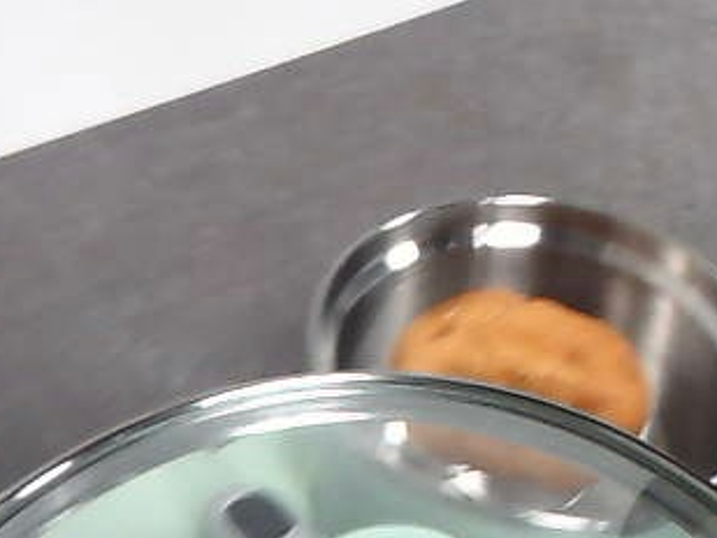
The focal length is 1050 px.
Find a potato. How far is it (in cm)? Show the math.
Pixel: (523, 353)
Edge pixels: (415, 319), (651, 382)
Apparent size = √((651 − 415)² + (382 − 319)²) = 244 px
Actual size ≈ 8.6 cm
Distance = focal length × actual size ÷ apparent size = 1050 × 8.6 ÷ 244 = 37.0 cm
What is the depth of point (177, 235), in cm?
61.3
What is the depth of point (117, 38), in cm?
66.8
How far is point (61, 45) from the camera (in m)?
0.65
